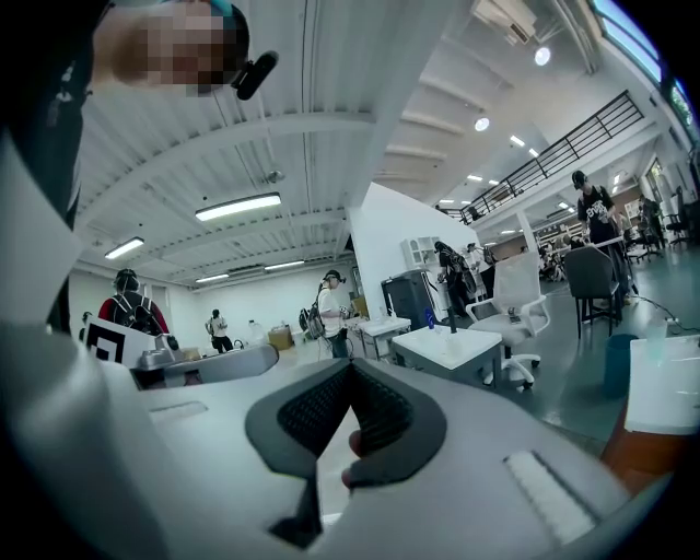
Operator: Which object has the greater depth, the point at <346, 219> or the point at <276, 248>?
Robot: The point at <276, 248>.
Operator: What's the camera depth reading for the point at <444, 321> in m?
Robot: 2.15 m.
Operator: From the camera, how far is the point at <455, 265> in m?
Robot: 2.82 m.
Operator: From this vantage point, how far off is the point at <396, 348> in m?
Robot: 1.23 m.
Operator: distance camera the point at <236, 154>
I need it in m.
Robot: 1.29 m.
